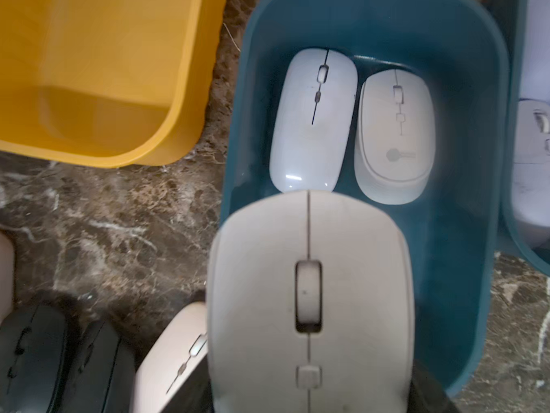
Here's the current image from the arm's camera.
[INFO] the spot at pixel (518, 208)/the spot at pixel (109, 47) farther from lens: The spot at pixel (109, 47).
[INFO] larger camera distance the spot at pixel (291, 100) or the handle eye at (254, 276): Handle eye not visible.
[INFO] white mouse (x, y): (309, 306)
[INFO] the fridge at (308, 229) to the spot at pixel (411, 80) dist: Can't see any fridge.
